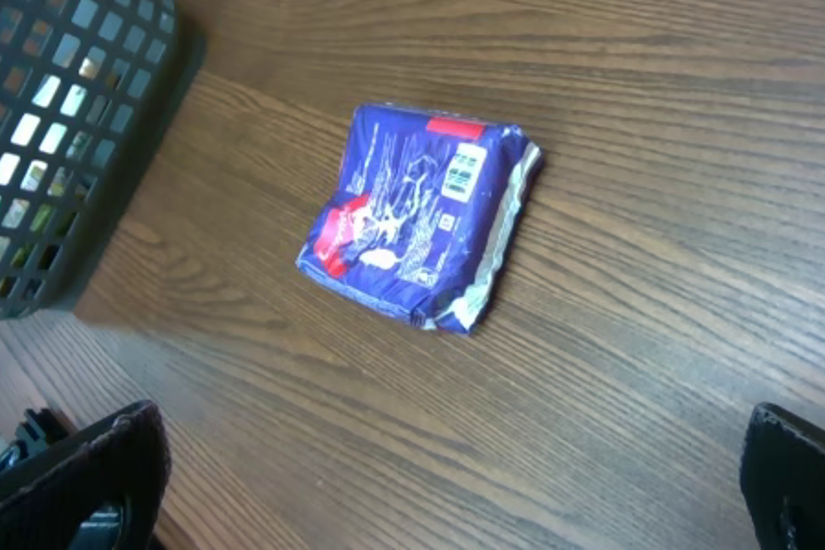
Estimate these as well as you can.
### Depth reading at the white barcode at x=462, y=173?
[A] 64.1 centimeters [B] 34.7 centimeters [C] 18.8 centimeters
[B]

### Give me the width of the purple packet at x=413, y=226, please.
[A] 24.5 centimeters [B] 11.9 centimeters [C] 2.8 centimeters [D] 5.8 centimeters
[B]

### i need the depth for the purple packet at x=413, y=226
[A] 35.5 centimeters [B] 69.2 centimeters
[A]

